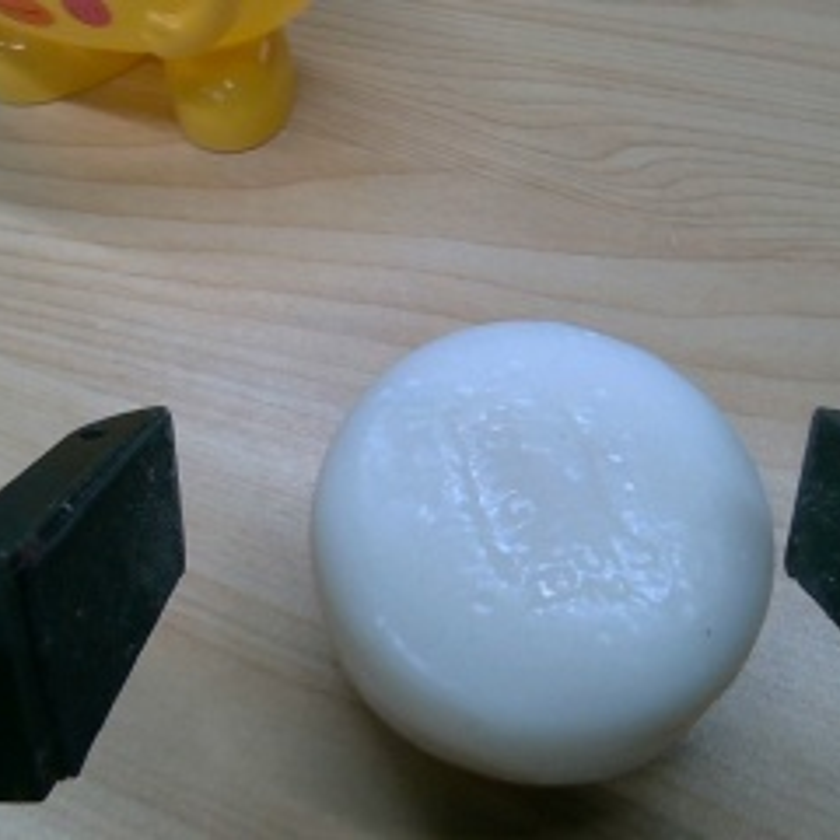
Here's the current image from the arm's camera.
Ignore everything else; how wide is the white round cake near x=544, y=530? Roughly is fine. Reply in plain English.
Edge to edge, the white round cake near x=544, y=530 spans 6 cm.

